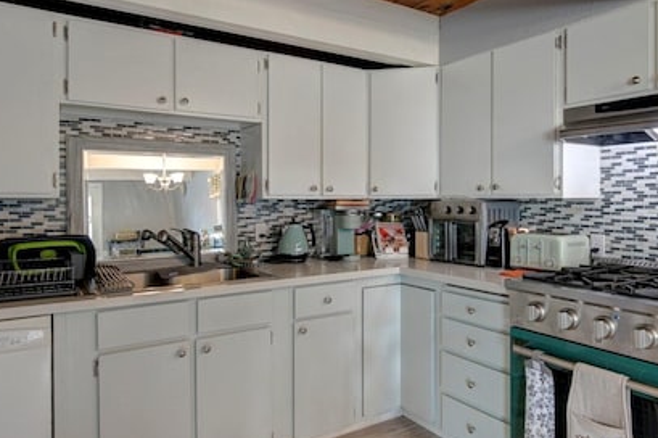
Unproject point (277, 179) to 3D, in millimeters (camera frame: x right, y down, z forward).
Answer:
(-299, -232, 2687)

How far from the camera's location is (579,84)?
2240 mm

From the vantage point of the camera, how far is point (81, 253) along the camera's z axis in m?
2.29

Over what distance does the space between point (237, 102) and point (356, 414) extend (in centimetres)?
188

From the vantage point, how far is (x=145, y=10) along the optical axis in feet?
7.15

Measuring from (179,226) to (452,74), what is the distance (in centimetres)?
194

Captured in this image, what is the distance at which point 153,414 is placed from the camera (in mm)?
2060

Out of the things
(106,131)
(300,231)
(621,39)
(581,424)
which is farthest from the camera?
(300,231)

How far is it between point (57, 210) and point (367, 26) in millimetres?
2024

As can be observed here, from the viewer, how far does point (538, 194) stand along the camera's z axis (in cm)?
243

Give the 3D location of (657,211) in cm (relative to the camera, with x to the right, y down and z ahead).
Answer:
(162, -4, 225)

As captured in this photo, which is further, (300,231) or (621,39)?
(300,231)

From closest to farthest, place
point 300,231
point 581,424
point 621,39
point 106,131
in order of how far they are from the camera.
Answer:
point 581,424 → point 621,39 → point 106,131 → point 300,231

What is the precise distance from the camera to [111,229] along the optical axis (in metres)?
2.56

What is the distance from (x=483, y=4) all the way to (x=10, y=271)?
2884 mm

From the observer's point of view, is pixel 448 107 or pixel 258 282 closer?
pixel 258 282

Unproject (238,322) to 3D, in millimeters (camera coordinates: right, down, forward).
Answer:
(-436, 501, 2253)

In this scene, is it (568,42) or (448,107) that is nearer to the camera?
(568,42)

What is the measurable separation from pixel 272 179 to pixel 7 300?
4.50 feet

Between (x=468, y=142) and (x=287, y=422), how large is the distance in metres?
1.92

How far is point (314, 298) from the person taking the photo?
2480mm

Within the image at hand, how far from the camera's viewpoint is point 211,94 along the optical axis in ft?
8.06

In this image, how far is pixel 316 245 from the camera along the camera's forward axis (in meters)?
3.14
